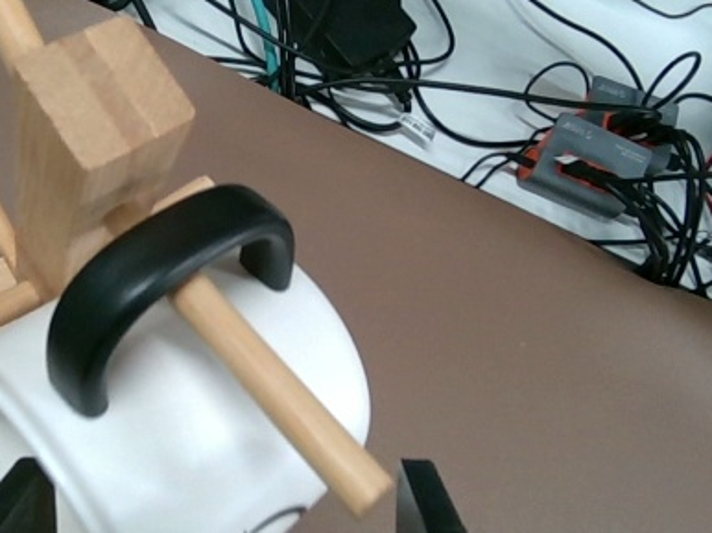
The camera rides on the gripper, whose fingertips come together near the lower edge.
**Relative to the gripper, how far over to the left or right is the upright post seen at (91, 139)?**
left by 0.021 meters

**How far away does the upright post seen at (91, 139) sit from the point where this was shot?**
around 0.126 meters

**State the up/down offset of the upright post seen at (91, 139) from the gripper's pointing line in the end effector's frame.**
up by 0.083 meters

